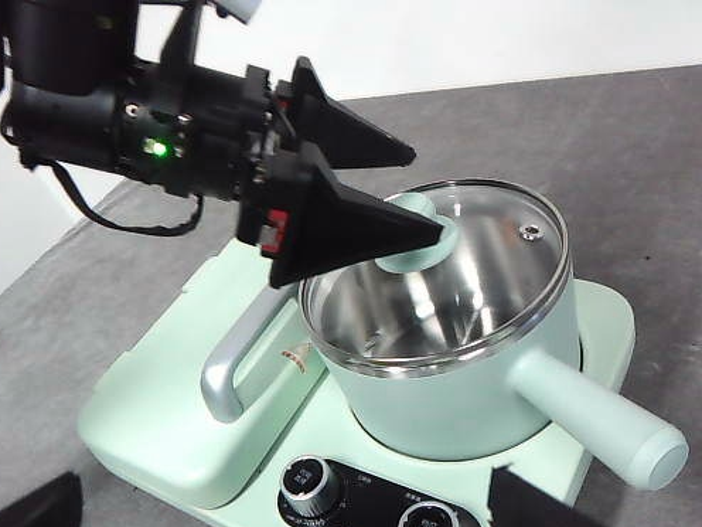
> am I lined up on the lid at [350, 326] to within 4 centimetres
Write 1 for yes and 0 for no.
0
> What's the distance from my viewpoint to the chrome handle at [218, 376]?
About 42.2 centimetres.
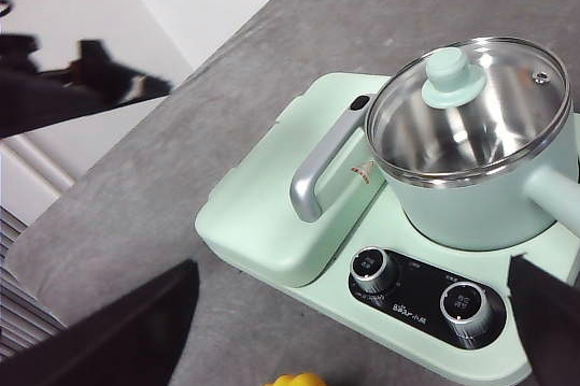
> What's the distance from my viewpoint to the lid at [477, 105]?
About 36.2 centimetres.
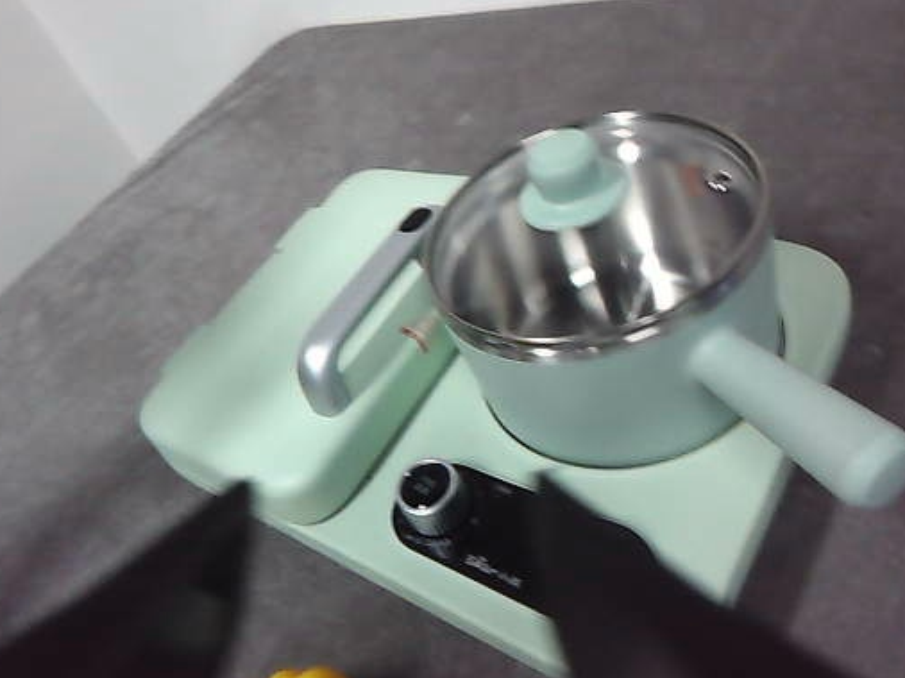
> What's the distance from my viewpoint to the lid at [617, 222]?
About 36.1 centimetres.
